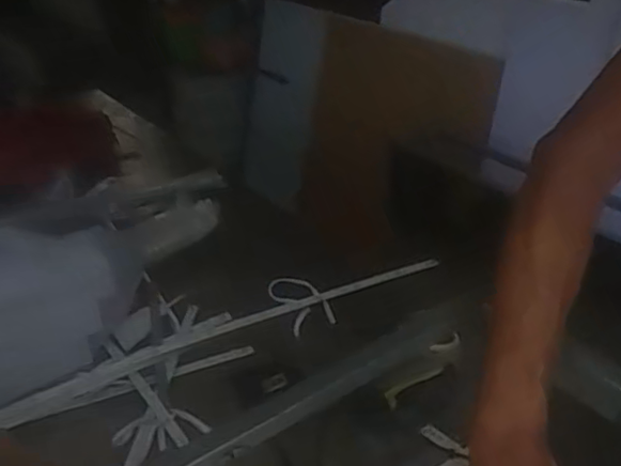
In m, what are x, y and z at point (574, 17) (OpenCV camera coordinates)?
(0.631, -0.516, 1.714)

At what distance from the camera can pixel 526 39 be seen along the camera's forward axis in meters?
1.85

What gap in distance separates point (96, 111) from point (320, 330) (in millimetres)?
775

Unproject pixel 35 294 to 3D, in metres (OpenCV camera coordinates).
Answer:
(-0.308, 0.069, 0.771)

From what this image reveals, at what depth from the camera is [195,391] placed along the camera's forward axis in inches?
32.54

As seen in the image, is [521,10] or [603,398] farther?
[521,10]

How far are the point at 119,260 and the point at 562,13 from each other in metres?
1.28

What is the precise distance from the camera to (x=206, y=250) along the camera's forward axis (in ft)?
3.39

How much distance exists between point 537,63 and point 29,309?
4.965ft

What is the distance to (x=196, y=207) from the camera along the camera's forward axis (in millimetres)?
1056

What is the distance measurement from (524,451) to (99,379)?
1.640 feet

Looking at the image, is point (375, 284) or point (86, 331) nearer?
point (86, 331)

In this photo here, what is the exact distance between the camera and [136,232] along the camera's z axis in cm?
102.1

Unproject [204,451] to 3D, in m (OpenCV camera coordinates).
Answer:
(-0.078, 0.161, 0.512)

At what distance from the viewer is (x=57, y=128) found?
1.39 metres

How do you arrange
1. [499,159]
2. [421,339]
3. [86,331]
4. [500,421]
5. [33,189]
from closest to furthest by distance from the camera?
[500,421]
[421,339]
[86,331]
[33,189]
[499,159]

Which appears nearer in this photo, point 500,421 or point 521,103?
point 500,421

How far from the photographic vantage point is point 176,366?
86.1 cm

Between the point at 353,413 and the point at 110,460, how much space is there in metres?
0.27

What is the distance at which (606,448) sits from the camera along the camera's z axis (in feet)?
2.59

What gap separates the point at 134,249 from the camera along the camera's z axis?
100.5 centimetres

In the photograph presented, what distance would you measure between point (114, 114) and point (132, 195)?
447mm

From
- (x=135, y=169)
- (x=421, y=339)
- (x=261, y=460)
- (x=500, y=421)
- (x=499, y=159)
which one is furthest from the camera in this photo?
(x=499, y=159)
